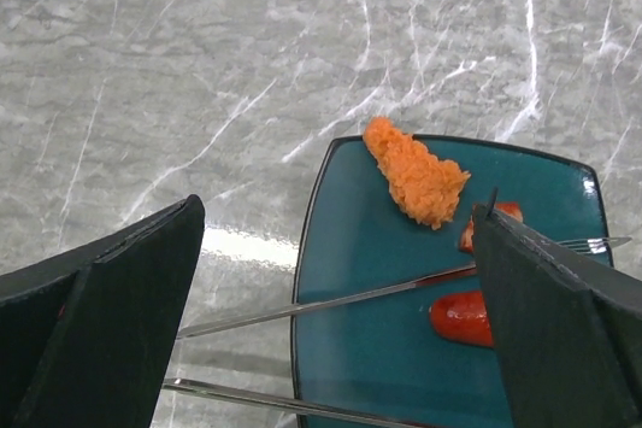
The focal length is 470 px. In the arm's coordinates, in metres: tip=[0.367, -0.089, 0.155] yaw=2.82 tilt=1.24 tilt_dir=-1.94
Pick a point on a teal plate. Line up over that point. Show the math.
Teal plate: pixel (373, 357)
Going straight down, the gripper lands at: (313, 263)
Gap right in the picture ~ 0.035 m
Gap up in the picture ~ -0.048 m
Picture right, in the arm's axes = (cos(yaw), sin(yaw)) = (cos(2.82), sin(2.82)) = (-0.949, 0.316)
Picture up, in the arm's axes = (-sin(yaw), cos(yaw)) = (-0.316, -0.949)
Move = gap right * picture right + gap up * picture up = 0.035 * (-0.949, 0.316) + (-0.048) * (-0.316, -0.949) = (-0.018, 0.057) m
Goal = tip + move = (0.367, -0.089) + (-0.018, 0.057) = (0.349, -0.032) m
Length of the move = sqrt((-0.018)**2 + 0.057**2) = 0.060 m
Lined up before the move (within 0.02 m)? 0.060 >= 0.02, so no
